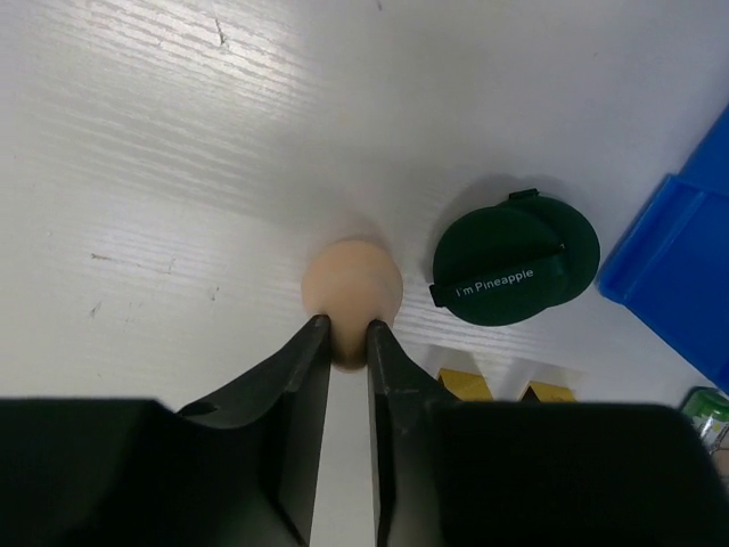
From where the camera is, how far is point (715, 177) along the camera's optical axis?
15.8 cm

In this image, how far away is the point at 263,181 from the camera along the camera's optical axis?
0.17m

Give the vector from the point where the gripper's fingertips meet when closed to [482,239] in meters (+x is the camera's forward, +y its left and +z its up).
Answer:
(0.019, -0.051, 0.031)

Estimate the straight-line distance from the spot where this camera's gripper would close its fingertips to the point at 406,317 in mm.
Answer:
53

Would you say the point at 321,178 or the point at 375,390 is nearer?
the point at 375,390

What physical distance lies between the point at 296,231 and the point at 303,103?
48mm

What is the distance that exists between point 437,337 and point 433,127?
92 mm

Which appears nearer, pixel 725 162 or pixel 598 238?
pixel 725 162

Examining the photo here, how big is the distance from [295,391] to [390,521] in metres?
0.03

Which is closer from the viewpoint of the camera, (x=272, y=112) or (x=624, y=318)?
(x=272, y=112)

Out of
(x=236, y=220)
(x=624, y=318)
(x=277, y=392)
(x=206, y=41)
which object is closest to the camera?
(x=277, y=392)

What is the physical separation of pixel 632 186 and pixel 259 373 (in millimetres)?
164

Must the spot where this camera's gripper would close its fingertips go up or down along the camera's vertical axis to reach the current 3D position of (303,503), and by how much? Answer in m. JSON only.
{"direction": "down", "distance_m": 0.039}

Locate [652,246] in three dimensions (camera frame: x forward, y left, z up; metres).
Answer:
(0.174, -0.113, 0.012)

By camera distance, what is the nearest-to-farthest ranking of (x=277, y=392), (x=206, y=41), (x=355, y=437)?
(x=277, y=392), (x=206, y=41), (x=355, y=437)

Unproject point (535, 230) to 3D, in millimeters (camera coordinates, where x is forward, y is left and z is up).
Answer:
(163, -63, 17)

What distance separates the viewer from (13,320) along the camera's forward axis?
184mm

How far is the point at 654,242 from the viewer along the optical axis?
0.569ft

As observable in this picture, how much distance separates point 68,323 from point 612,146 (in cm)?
23.1

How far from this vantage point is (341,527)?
256mm

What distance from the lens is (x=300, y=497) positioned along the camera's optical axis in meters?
0.10

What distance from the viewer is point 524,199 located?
0.17 m

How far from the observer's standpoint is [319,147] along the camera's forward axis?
0.16 m

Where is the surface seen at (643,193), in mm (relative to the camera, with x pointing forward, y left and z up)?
(179, -113, 34)

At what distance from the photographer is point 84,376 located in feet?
0.65

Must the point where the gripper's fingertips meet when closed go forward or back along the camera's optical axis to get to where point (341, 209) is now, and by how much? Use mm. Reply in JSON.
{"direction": "forward", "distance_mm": 24}

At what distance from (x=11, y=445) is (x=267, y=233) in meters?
0.15
